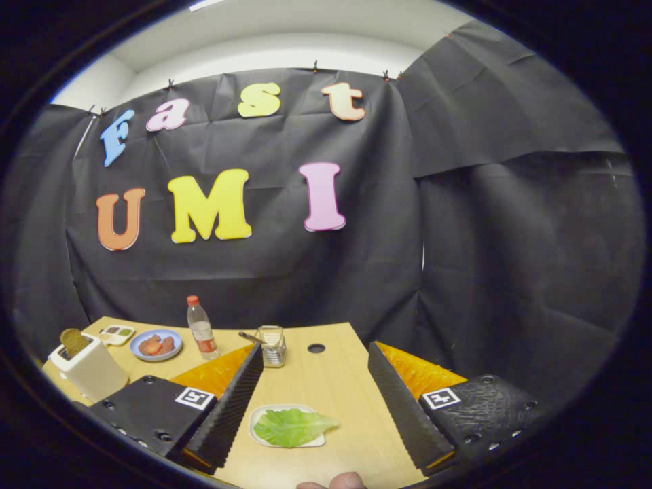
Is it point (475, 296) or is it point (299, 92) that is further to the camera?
point (299, 92)

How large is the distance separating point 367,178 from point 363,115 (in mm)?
368

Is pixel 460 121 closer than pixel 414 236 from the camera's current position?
Yes

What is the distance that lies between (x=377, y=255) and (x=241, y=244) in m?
0.55

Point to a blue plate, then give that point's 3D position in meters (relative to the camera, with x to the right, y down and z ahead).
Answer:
(155, 345), at (-0.561, 0.379, 0.470)

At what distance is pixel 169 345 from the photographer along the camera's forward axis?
1.634ft

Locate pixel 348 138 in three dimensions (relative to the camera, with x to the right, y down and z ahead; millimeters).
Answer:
(100, -518, 831)

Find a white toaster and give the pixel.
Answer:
(90,367)

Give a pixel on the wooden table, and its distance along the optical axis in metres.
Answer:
(348, 380), 0.434 metres

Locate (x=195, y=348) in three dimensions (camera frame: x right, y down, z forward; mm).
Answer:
(-426, 390, 545)

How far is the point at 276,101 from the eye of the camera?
2.524 ft

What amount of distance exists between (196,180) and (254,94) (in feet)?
1.79

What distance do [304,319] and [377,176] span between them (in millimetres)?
760

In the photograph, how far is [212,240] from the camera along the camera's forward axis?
2.591ft

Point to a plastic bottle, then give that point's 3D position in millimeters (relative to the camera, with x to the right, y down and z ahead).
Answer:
(202,329), at (-333, 262, 481)

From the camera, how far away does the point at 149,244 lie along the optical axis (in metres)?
0.72

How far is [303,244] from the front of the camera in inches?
33.41

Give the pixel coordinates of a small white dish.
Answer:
(117,335)

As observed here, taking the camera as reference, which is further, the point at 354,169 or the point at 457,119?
the point at 354,169

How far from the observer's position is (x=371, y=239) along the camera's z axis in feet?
2.89

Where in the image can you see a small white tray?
(259, 435)

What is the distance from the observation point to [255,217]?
817 mm

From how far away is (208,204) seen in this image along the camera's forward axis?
2.539 feet
